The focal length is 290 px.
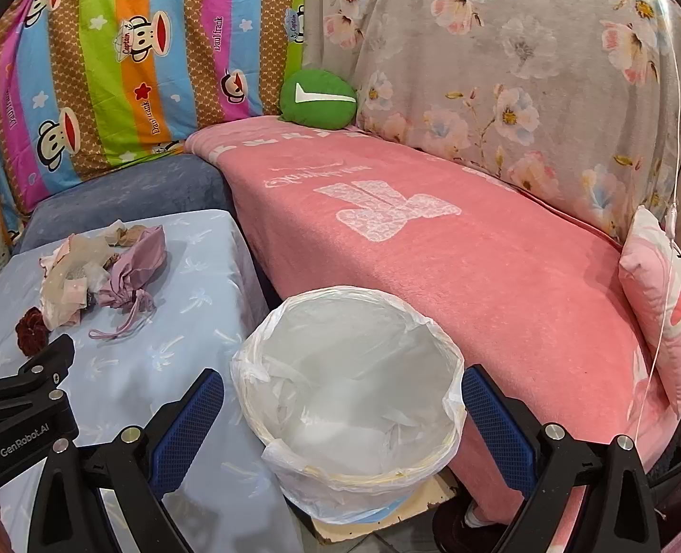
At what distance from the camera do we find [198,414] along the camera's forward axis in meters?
0.087

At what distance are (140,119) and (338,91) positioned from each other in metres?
0.845

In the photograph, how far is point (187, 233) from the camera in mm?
503

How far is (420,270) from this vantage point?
40.7cm

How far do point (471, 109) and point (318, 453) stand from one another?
3.342ft

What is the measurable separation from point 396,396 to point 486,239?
1.061 ft

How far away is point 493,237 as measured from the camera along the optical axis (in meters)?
0.512

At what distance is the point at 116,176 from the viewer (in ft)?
2.650

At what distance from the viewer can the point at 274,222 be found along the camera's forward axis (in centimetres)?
58.7

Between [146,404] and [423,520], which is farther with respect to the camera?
[423,520]

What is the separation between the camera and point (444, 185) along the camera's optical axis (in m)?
0.702

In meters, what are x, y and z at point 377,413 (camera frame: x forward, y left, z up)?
(0.468, -0.064, -0.237)

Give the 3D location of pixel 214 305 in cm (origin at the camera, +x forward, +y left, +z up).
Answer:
(36.8, 16.8, -3.7)

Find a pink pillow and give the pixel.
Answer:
[666,304]

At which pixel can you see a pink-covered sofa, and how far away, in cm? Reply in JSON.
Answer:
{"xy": [437, 237], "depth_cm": 48.7}

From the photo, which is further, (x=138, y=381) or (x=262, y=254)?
(x=262, y=254)

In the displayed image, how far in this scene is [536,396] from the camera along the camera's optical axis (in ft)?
0.842

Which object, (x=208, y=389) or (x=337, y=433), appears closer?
(x=208, y=389)

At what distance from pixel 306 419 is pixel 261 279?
16.07 inches
